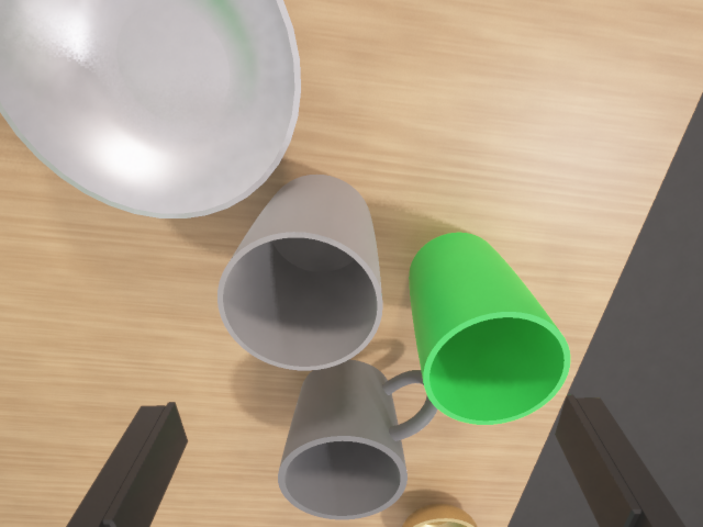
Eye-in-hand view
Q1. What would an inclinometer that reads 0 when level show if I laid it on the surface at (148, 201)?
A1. 68 degrees.

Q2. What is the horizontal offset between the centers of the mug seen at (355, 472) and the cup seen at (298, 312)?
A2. 0.155m.

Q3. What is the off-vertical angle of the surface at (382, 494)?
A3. 3 degrees.

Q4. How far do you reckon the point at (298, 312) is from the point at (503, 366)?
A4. 0.129m.

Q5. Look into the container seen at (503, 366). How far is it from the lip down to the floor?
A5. 0.095m.

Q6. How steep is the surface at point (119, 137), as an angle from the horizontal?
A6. 40 degrees.

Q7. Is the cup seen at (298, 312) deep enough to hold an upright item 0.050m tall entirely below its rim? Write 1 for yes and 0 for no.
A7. 1

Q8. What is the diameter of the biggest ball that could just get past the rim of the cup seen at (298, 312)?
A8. 0.070m.

